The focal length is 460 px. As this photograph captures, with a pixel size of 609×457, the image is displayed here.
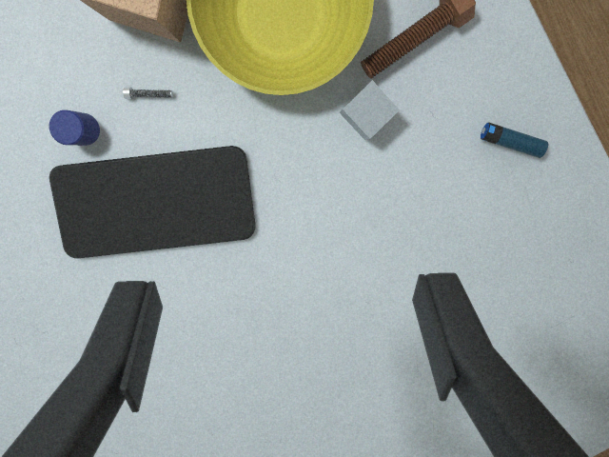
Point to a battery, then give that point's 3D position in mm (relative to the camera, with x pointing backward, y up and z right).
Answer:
[514,140], at (-360, 69, 164)

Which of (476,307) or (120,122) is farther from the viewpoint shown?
(476,307)

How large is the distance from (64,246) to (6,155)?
0.086m

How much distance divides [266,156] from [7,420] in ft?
1.081

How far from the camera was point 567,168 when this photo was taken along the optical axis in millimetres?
378

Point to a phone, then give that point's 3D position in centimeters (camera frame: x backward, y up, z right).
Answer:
[153,202], at (-37.0, 2.1, -12.1)

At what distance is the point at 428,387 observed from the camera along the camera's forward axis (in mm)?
410

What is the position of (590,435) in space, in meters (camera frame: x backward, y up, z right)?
(-0.420, -0.189, 0.261)

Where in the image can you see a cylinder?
(74, 128)

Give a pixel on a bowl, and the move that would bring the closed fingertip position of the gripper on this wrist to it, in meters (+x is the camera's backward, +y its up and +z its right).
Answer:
(280, 40), offset (-0.233, 0.161, -0.014)

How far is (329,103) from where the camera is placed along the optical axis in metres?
0.367

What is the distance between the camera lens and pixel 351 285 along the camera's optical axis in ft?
1.288

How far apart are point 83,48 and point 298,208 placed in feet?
0.686

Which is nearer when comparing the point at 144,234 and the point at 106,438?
the point at 144,234

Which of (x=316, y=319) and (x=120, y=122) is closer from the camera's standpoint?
(x=120, y=122)

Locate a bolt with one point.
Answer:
(420, 33)

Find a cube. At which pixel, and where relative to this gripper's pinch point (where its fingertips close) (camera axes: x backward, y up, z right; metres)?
(369, 110), offset (-0.218, 0.103, 0.052)

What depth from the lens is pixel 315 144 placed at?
0.372 metres

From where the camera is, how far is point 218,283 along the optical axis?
391 mm

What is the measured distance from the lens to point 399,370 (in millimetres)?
406

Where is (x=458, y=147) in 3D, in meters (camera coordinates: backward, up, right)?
(-0.374, 0.066, 0.125)

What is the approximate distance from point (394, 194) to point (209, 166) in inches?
5.98

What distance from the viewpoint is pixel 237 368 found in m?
0.404
